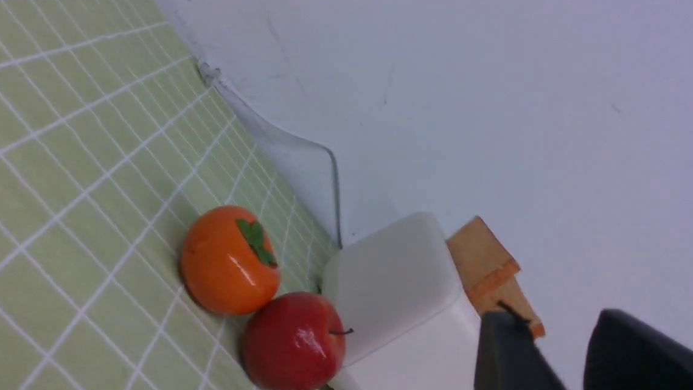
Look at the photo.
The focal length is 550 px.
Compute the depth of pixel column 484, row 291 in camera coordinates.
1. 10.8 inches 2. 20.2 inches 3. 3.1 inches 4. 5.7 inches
2.
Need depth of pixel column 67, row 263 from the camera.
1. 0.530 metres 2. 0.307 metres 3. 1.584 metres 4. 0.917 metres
2.
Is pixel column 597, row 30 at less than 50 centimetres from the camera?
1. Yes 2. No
2.
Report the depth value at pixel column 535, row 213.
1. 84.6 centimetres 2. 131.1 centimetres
1.
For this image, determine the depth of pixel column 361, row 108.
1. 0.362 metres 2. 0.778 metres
2.
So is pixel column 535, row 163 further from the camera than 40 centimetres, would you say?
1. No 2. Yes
2.
